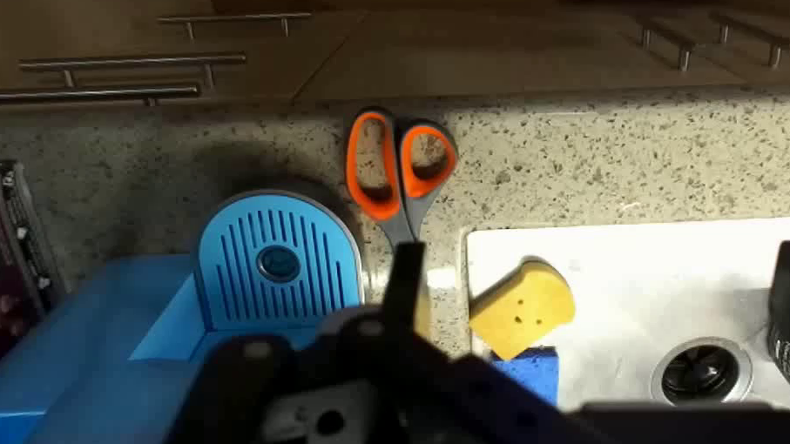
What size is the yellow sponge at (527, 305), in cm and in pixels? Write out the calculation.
Actual span: about 10.6 cm
Opposite edges: (483, 340), (563, 279)
Span in the image = sqrt((563 - 483)^2 + (340 - 279)^2) = 101 px
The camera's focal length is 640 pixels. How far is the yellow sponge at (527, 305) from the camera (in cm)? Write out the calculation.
Distance = focal length * actual span / span in the image = 640 * 10.6 / 101 = 67.2 cm
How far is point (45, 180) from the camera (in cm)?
41.9
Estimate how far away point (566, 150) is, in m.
0.434
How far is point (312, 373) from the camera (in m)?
0.110
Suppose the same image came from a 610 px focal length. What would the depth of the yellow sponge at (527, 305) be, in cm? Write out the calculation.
Distance = focal length * actual span / span in the image = 610 * 10.6 / 101 = 64.0 cm
